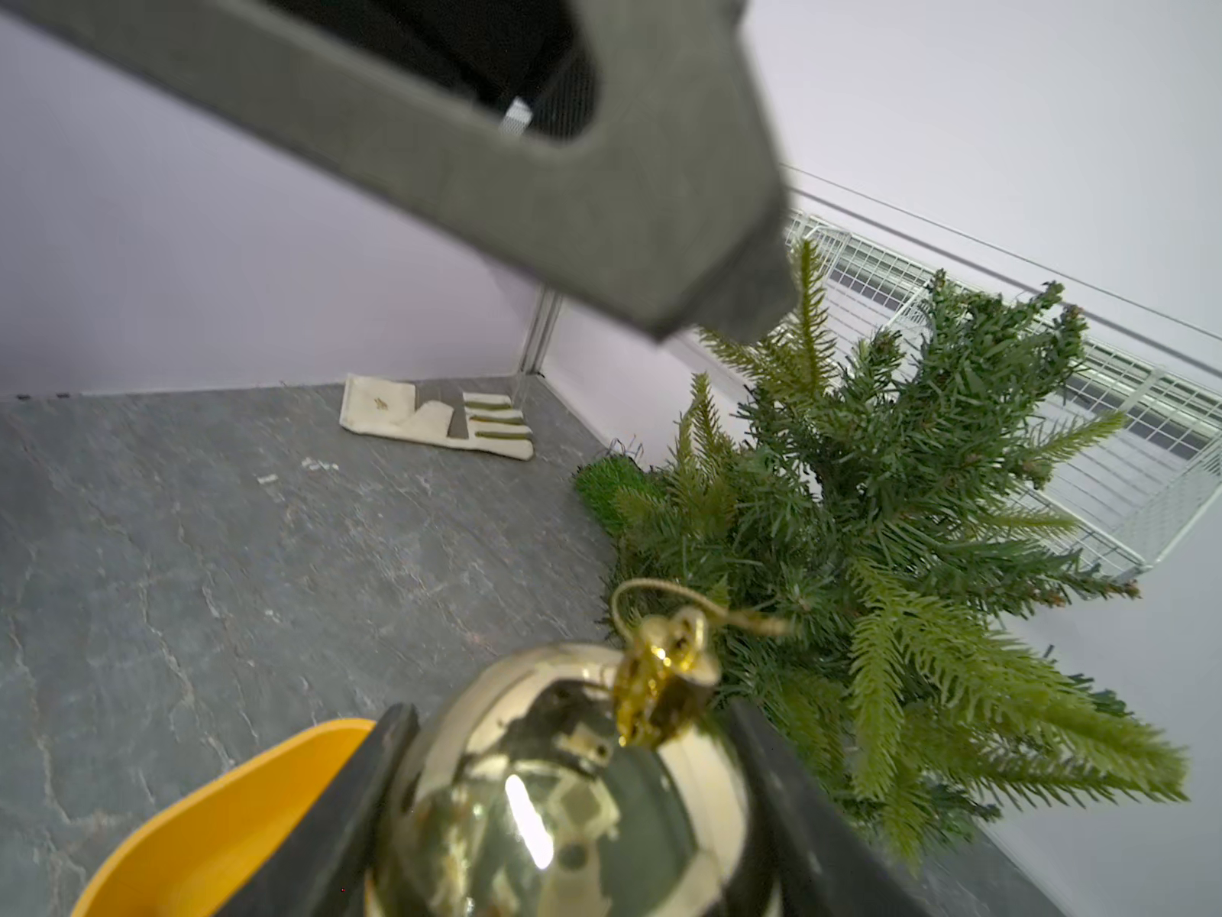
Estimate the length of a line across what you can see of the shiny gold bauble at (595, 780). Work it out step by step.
Physical size ≈ 5.1 cm
Edges: (392, 780), (744, 780)
Apparent size = 744 − 392 = 352 px
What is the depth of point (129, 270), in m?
0.537
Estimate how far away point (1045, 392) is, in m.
0.231
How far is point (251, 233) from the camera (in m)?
0.587
